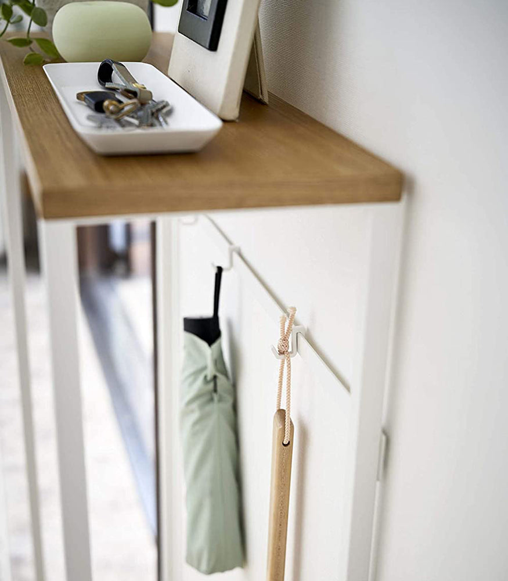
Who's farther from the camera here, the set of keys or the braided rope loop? the braided rope loop
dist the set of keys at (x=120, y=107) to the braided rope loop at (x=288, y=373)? 0.325 m
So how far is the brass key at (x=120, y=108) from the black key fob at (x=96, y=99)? 0.035 m
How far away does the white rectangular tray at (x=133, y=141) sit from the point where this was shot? 0.839 m
